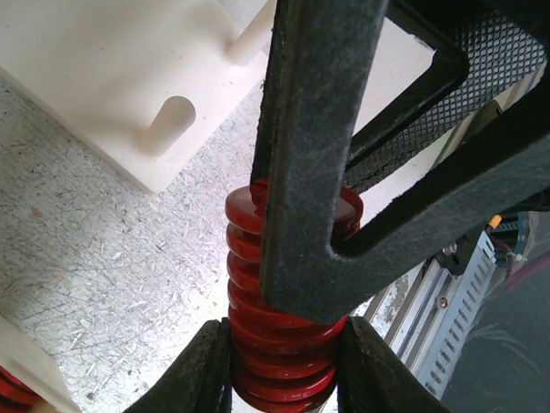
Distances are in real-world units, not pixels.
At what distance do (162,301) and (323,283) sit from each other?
0.168m

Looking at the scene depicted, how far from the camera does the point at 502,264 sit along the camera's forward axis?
1.244 ft

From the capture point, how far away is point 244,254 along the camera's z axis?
7.6cm

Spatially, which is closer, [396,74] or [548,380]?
[396,74]

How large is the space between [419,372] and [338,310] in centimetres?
28.3

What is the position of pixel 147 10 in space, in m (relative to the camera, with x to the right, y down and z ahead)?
(-0.072, -0.111, 0.205)

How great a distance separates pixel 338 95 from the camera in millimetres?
44

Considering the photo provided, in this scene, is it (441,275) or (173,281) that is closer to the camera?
(173,281)

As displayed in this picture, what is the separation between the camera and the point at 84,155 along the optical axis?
19.5 cm

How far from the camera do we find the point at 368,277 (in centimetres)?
6.2

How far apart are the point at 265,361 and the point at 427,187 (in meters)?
0.051

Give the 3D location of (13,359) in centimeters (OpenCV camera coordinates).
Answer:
(-8.4, 4.9, 11.5)

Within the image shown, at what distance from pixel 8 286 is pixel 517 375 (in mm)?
463

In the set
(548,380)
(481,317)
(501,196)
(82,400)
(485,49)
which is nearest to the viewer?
(501,196)

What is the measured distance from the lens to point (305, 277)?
6.1cm

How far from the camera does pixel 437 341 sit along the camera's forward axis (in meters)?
0.312

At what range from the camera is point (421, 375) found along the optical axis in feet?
0.973

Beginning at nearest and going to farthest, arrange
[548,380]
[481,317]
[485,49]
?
[485,49]
[481,317]
[548,380]

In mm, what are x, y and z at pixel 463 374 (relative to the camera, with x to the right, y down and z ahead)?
(180, 160, 325)

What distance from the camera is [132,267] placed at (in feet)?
0.658

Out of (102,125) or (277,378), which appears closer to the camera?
(277,378)

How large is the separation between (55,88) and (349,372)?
187 mm

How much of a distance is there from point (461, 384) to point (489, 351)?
0.179 feet
